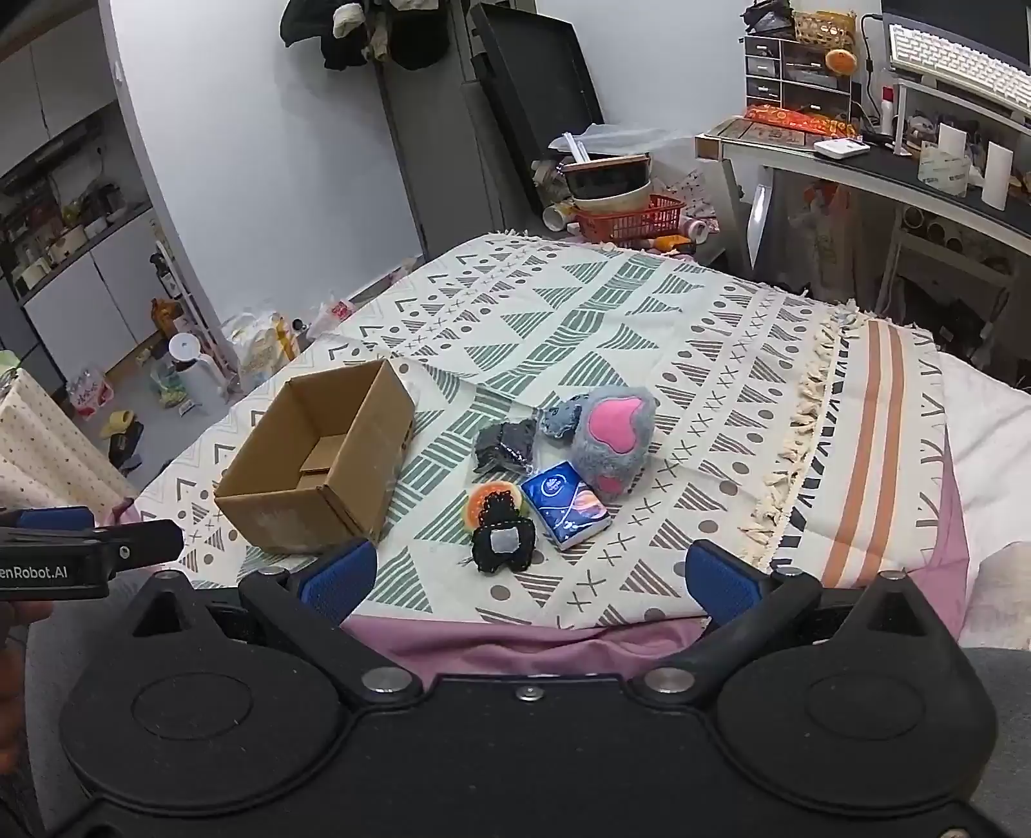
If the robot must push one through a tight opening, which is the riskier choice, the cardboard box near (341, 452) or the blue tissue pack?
The cardboard box.
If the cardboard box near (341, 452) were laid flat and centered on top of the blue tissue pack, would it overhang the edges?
Yes.
